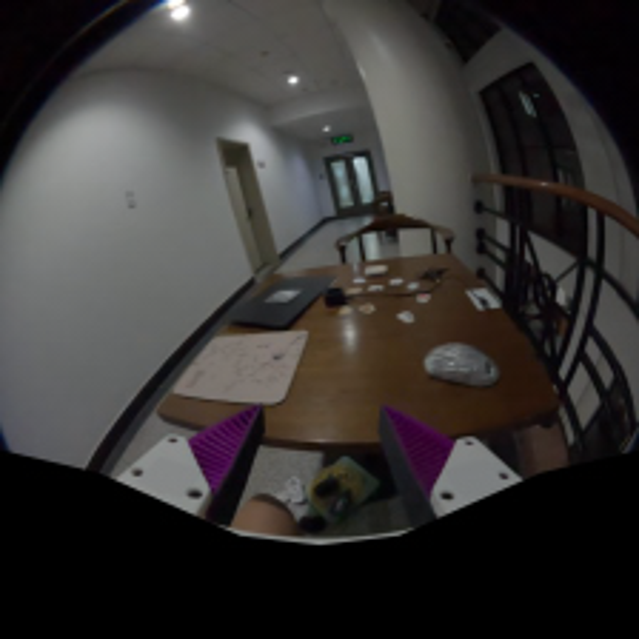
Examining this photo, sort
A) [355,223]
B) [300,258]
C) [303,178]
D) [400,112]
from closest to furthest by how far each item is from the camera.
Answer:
[400,112]
[300,258]
[303,178]
[355,223]

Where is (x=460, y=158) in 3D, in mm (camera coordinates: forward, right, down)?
(1160, 910, -1037)

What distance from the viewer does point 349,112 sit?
3427 mm

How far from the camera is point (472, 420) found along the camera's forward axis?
261 millimetres

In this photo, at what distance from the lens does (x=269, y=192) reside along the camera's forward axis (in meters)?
3.799

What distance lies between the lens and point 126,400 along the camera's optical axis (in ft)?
4.588

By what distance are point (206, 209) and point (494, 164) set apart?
415.5 cm

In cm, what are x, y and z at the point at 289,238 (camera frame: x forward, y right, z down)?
(468.2, -59.3, -156.9)

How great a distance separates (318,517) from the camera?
77.5cm

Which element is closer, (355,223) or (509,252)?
(509,252)

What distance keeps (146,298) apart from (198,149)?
5.535ft

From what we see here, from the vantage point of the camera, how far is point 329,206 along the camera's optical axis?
22.188ft

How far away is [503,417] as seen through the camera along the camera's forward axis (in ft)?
0.800

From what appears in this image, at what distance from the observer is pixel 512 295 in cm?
107.8

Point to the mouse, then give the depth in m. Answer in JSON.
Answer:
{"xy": [457, 363], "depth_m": 0.324}

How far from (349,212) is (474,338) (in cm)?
710.4

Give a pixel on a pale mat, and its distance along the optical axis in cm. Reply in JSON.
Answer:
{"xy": [243, 363], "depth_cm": 49.0}

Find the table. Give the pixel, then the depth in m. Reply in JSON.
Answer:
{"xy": [338, 377], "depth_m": 0.405}

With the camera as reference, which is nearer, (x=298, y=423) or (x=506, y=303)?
(x=298, y=423)

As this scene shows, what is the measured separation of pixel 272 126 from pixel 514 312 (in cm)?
485.5
